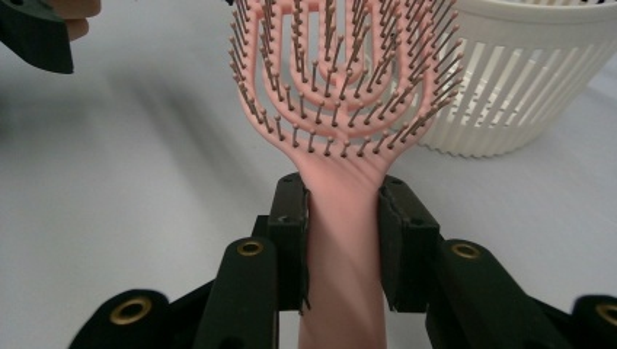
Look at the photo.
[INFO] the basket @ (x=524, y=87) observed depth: 6.4 inches.
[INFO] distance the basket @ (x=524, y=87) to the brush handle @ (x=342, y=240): 5.7 inches.
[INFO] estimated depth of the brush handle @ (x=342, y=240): 3.2 inches.
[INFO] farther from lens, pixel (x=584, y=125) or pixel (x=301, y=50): Pixel (x=584, y=125).
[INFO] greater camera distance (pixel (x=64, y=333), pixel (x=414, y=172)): Pixel (x=414, y=172).
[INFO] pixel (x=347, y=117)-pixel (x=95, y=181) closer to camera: Pixel (x=347, y=117).
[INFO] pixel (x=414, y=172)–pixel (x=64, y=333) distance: 8.4 inches.
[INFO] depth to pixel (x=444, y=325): 2.5 inches.
